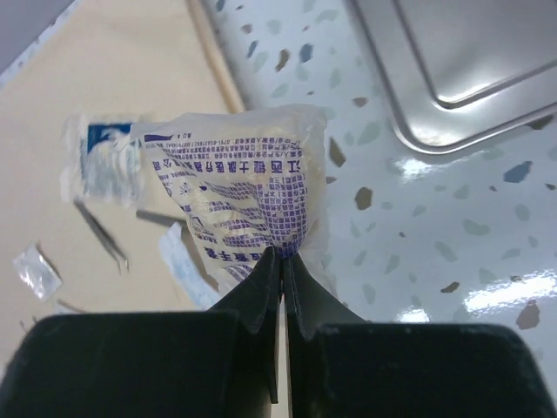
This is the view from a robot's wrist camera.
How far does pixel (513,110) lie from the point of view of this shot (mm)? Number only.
238
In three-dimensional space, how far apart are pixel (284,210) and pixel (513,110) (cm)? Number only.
20.7
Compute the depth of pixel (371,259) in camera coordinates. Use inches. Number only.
11.2
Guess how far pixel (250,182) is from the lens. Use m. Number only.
0.127
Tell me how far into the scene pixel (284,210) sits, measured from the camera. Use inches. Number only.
5.1
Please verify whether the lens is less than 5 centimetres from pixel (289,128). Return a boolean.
False
